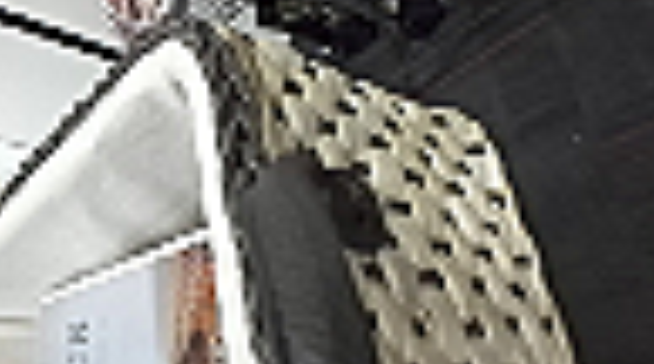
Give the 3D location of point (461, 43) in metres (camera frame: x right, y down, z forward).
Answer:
(0.279, -0.294, 1.323)

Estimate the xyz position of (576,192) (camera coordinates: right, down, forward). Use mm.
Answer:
(413, 17, 1086)

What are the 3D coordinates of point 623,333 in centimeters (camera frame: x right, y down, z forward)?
(44.3, 23.1, 99.0)

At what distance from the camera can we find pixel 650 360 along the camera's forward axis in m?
0.955

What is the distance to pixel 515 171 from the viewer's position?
116.7 centimetres

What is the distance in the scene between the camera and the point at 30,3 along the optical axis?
61.85 inches

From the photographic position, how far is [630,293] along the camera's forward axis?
99.3cm

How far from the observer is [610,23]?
1107 millimetres

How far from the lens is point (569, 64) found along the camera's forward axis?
1.143 meters

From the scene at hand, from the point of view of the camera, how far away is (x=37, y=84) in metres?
1.850

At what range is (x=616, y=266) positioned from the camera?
1016 millimetres

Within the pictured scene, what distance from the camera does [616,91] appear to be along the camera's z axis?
3.525ft
